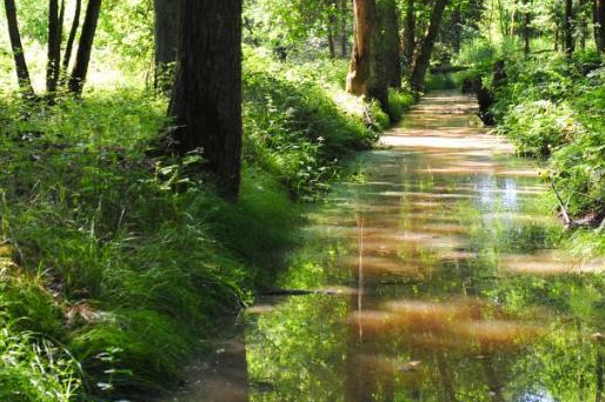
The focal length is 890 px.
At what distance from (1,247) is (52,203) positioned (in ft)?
3.43

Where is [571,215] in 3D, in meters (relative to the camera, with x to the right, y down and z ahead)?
(2.87, 0.17, 9.29)

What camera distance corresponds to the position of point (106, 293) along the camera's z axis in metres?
5.69

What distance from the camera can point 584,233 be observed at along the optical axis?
843 centimetres

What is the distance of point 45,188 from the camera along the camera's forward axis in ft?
21.0

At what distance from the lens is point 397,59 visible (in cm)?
2916

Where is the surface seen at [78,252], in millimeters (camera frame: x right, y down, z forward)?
(-1321, 286, 5767)

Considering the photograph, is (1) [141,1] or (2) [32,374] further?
(1) [141,1]

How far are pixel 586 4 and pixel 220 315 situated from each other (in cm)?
3600

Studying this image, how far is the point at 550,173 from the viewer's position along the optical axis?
1210 cm

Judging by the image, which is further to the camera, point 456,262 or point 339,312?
point 456,262

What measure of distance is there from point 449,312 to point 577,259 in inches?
80.4

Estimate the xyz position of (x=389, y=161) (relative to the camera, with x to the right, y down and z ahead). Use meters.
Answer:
(1.54, -0.70, 15.76)

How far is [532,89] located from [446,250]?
1205 cm

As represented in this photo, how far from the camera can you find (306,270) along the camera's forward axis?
7.97 metres

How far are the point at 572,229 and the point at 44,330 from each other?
559 cm

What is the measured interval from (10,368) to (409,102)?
80.9 feet

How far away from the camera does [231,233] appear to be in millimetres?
7990

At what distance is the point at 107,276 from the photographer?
578 cm

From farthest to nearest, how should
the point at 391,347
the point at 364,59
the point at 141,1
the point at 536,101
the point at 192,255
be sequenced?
the point at 141,1
the point at 364,59
the point at 536,101
the point at 192,255
the point at 391,347

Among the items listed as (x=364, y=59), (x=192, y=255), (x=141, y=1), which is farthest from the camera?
(x=141, y=1)

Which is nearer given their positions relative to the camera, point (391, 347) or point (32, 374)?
point (32, 374)

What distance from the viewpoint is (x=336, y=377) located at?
5256mm
